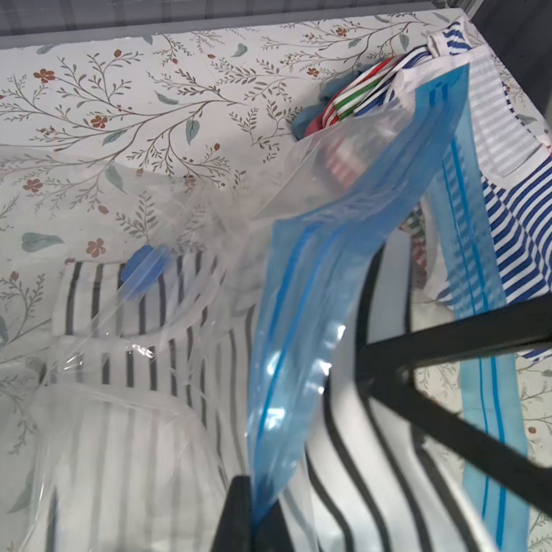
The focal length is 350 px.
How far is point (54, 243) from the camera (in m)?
0.296
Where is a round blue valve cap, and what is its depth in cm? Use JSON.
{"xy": [145, 266], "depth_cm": 29.8}
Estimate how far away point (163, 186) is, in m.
0.335
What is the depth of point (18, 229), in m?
0.294
